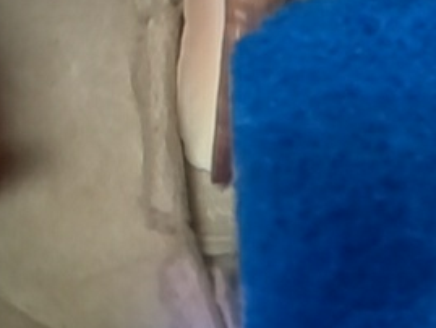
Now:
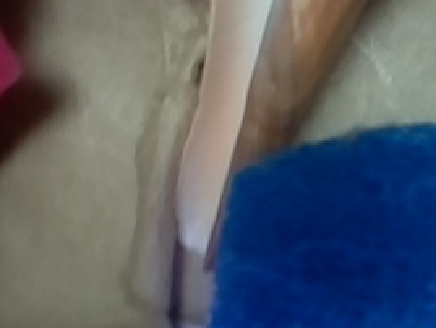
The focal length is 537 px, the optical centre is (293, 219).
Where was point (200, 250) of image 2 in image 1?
[207, 166]
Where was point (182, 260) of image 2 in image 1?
[193, 178]
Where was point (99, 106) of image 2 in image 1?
[84, 55]
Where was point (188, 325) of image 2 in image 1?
[211, 237]
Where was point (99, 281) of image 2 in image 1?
[121, 219]
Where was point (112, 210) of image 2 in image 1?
[118, 148]
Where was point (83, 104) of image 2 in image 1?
[69, 59]
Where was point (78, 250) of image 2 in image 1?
[95, 195]
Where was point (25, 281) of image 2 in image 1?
[52, 238]
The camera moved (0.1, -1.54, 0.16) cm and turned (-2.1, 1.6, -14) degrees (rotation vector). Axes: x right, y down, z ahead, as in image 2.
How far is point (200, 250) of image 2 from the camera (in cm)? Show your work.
Same point in image 1: (207, 166)
Lens distortion: small
With the camera's turn undone = (207, 166) rotated by (2.1, -1.6, 14) degrees = (209, 125)
Shift in y = 125 - 250 = -125 px
Pixels from centre = 125 - 219 = -94 px
Depth = (focal length × move down - pixels from centre × move ahead) / shift = (537 × (-1.54) - (-94) × 0.16) / (-125) = (-826.98 - (-15.04)) / (-125) = -811.94 / (-125) = 6.5 cm
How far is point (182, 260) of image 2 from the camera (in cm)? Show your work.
Same point in image 1: (193, 178)
Lens distortion: small
With the camera's turn undone = (193, 178) rotated by (2.1, -1.6, 14) degrees = (193, 133)
Shift in y = 133 - 260 = -127 px
Pixels from centre = 133 - 219 = -86 px
Depth = (focal length × move down - pixels from centre × move ahead) / shift = (537 × (-1.54) - (-86) × 0.16) / (-127) = (-826.98 - (-13.76)) / (-127) = -813.22 / (-127) = 6.4 cm
